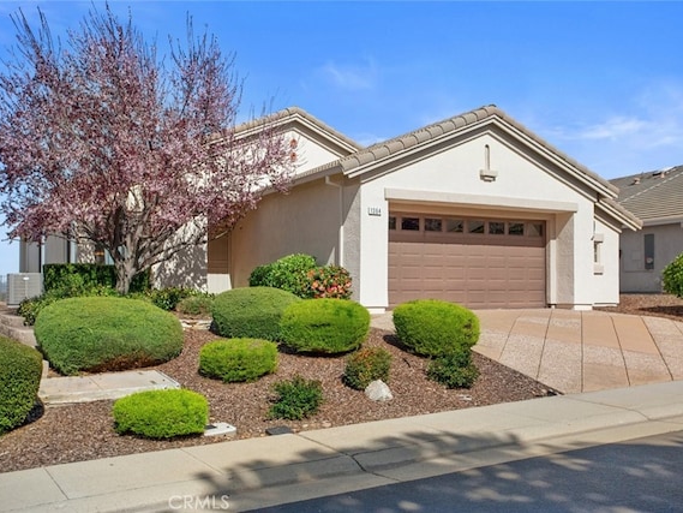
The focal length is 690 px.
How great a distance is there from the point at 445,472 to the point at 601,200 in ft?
45.0

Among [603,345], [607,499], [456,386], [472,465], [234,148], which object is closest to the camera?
[607,499]

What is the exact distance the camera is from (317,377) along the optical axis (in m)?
10.2

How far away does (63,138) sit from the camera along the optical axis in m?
13.7

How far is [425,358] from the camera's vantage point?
11441 millimetres

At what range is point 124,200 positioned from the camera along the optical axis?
47.2 ft

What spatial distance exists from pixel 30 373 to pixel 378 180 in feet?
30.4

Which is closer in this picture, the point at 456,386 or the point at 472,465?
the point at 472,465

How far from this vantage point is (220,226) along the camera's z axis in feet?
57.8

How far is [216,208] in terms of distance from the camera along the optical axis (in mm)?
14843

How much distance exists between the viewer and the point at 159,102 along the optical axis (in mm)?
14406

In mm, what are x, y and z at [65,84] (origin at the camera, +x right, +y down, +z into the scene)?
(-5491, -3415, 13873)

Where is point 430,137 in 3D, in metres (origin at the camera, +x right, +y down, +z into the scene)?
(2.03, -2.71, 15.71)

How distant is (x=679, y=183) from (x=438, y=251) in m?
17.0

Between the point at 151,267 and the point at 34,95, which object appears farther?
the point at 151,267

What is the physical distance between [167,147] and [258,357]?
5.88 m

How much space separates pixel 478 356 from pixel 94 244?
965cm

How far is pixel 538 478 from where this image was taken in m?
6.32

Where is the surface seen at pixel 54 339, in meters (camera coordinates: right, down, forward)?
(-4.17, 1.21, 10.15)

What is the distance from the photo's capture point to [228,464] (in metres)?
6.74

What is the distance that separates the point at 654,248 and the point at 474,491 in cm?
2220

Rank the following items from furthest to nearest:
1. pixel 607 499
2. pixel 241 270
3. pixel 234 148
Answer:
pixel 241 270 > pixel 234 148 > pixel 607 499

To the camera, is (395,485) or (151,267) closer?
(395,485)
